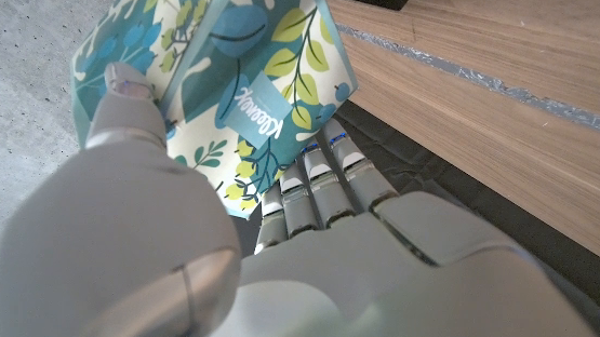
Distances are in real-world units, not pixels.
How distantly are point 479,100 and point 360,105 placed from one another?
341 millimetres

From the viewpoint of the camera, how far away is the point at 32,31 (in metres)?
0.77

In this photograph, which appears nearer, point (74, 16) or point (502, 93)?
point (502, 93)

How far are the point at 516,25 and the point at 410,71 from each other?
0.16 metres

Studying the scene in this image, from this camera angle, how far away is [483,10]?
21.2cm

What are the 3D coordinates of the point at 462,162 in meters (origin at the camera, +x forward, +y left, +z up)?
(0.439, -0.292, 0.010)

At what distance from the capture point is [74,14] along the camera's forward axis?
2.564 feet

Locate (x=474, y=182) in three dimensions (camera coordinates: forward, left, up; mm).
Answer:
(465, -333, -24)

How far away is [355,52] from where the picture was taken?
0.44 meters

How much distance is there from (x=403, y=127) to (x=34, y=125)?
123.9cm

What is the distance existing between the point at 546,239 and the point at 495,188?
9.7cm

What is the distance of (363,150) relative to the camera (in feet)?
1.98

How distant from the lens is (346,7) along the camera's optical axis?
361 mm

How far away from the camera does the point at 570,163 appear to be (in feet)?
0.86

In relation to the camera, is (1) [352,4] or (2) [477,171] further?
(2) [477,171]

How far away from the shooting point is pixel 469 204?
45.8 cm

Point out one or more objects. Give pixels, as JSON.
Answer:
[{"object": "tissue box", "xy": [228, 70]}]

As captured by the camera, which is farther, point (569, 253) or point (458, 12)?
point (569, 253)
